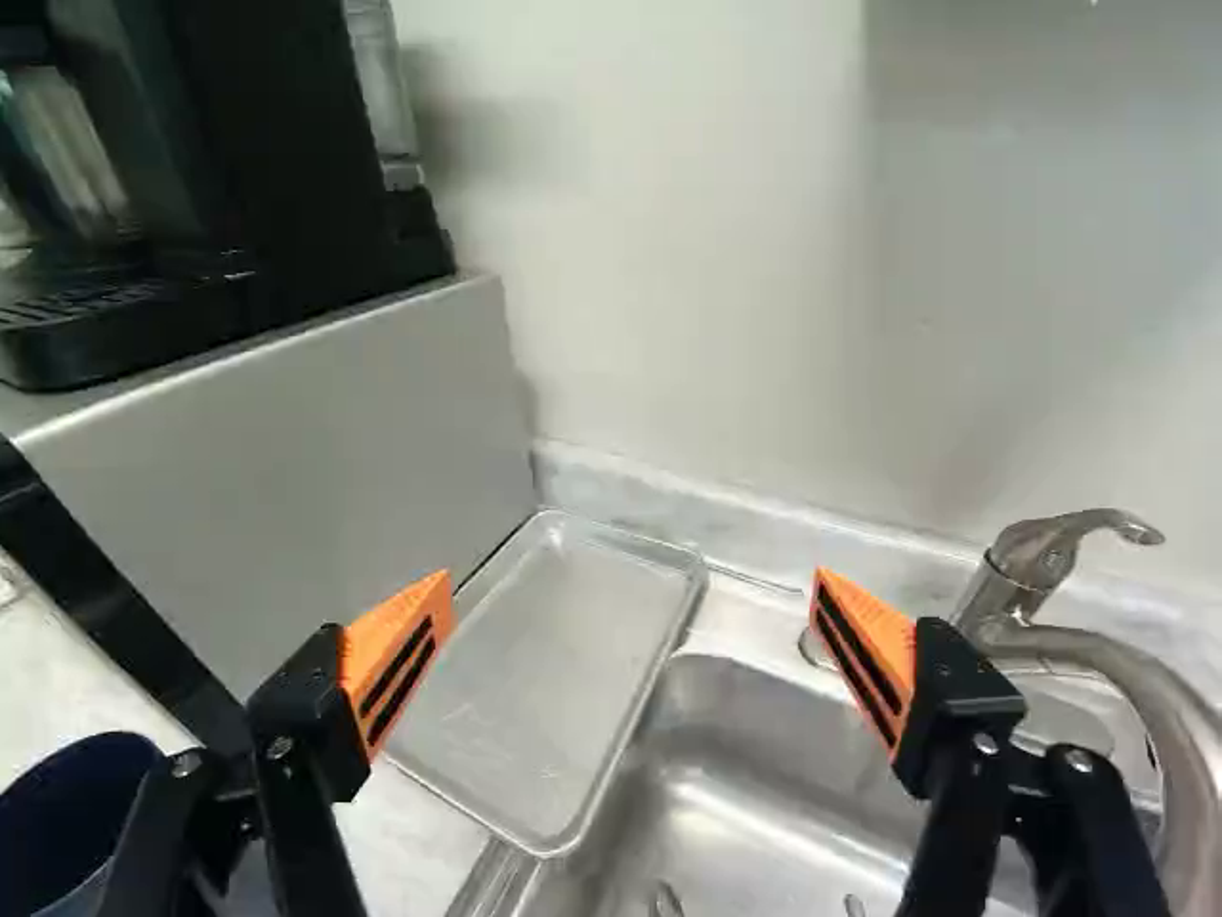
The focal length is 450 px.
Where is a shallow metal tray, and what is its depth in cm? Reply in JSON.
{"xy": [516, 730], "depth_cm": 38.8}
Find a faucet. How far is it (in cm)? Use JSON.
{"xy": [1028, 562], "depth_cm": 31.3}
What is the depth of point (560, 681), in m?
0.42
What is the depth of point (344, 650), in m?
0.12
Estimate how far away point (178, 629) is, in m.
0.26
